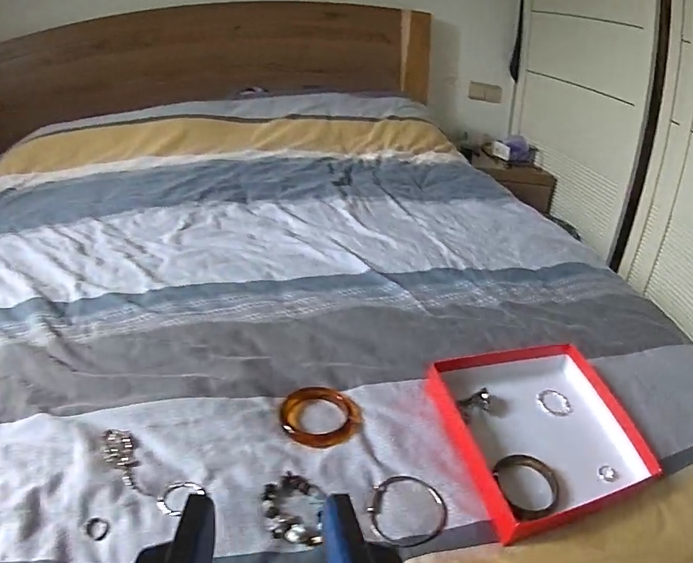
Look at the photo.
> Quick one: depth of the spot at [58, 168]? I need it in centimetres.
~119 cm.
> Between the spot at [488, 312] and the spot at [538, 166], which is at greater depth?
The spot at [538, 166].
> Calculate the distance from the spot at [533, 470] to the spot at [538, 166]. I need it in centimetres.
~181 cm.
> Okay, the spot at [279, 81] versus the spot at [533, 470]: which one's closer to the camera?
The spot at [533, 470].
> Estimate the distance that separates the spot at [58, 168] and the spot at [515, 87]. I need it in centimetres.
~192 cm.
